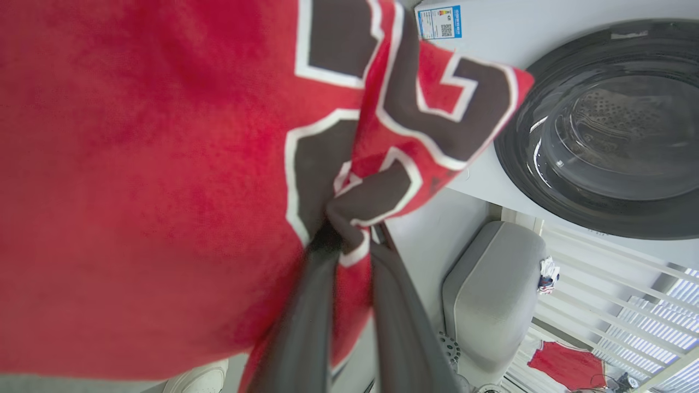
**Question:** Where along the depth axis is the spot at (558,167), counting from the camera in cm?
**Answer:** In this image, the depth of the spot at (558,167) is roughly 64 centimeters.

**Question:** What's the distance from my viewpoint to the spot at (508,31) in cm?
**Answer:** Measured from the camera, the spot at (508,31) is 51 centimeters away.

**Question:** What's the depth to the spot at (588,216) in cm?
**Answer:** The camera sees the spot at (588,216) at a depth of 61 centimeters.

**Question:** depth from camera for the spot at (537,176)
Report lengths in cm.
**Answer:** From the look of it, the spot at (537,176) is 68 centimeters from the camera.

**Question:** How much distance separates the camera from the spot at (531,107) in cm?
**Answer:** The spot at (531,107) sits 58 centimeters from the camera.

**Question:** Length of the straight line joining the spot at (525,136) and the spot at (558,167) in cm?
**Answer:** distance from the spot at (525,136) to the spot at (558,167) is roughly 11 centimeters

